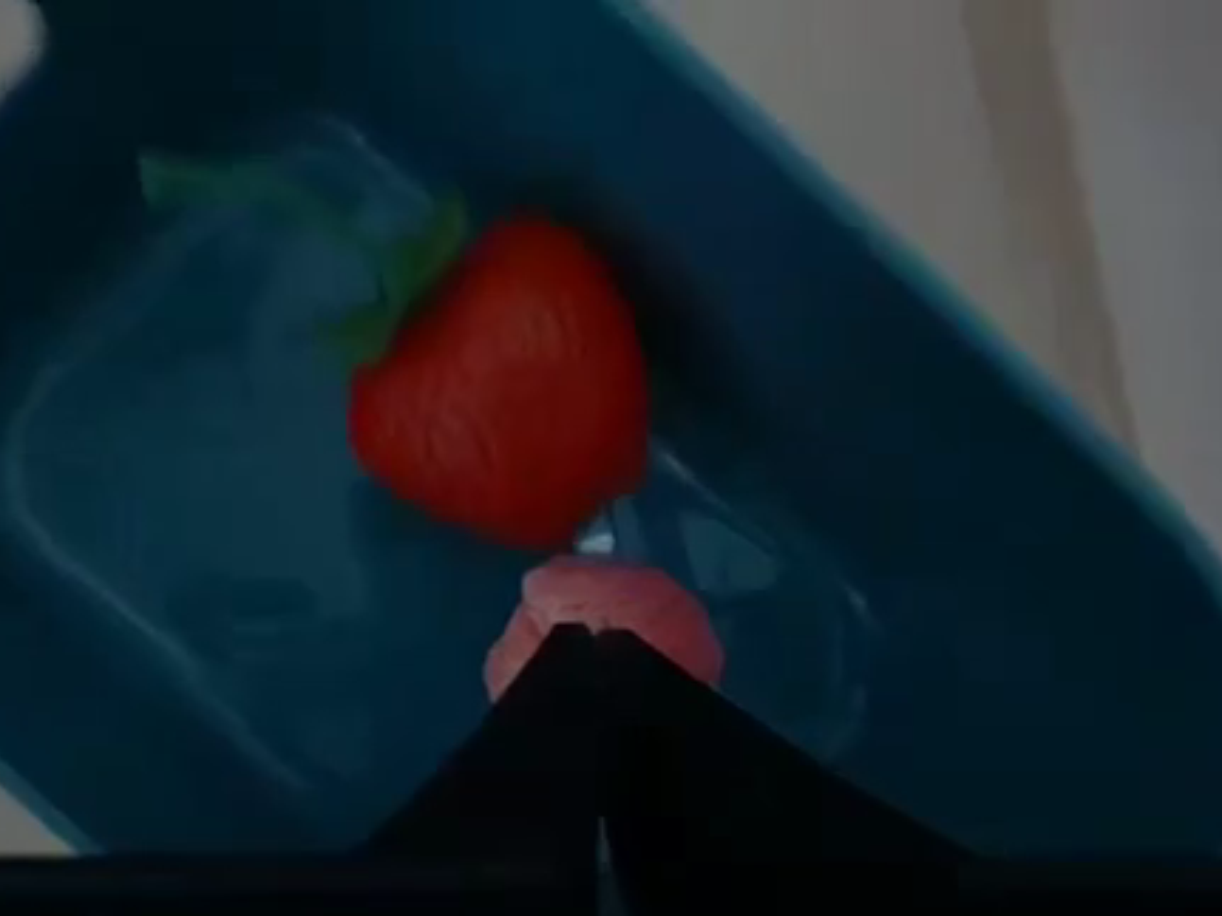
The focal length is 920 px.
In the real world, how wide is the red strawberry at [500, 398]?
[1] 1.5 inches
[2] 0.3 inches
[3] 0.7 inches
[1]
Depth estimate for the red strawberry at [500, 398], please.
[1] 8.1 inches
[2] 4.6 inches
[2]
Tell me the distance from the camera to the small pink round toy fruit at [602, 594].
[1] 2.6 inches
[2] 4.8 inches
[2]
